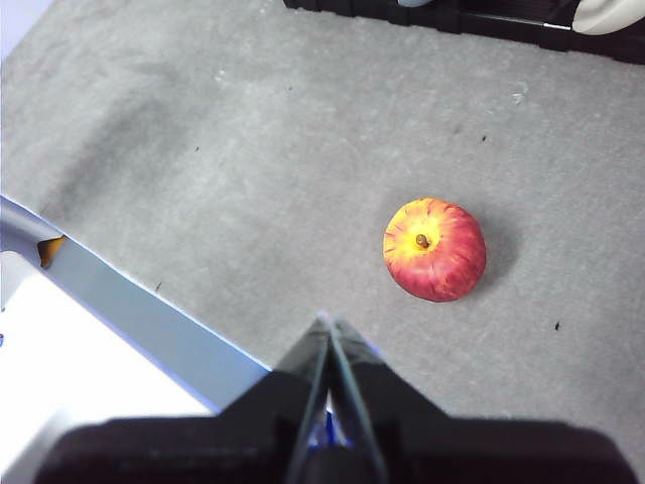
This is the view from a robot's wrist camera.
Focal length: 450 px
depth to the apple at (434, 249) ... 30.0 centimeters
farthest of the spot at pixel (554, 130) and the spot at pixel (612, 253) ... the spot at pixel (554, 130)
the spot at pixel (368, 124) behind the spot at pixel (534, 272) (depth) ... 10.3 centimeters
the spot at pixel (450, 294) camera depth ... 30.5 centimeters
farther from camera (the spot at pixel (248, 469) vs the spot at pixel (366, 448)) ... the spot at pixel (366, 448)
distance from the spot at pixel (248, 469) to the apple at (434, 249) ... 26.0 centimeters
